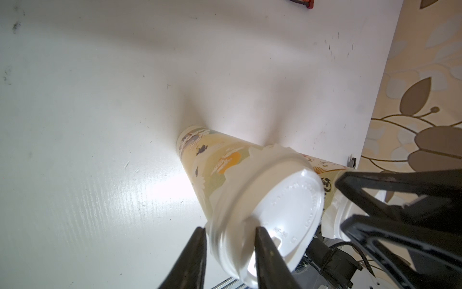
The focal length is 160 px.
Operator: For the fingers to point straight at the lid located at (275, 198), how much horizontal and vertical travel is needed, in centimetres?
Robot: right: 2.6 cm; up: 1.8 cm
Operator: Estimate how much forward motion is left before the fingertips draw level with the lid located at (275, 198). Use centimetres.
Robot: around 1.0 cm
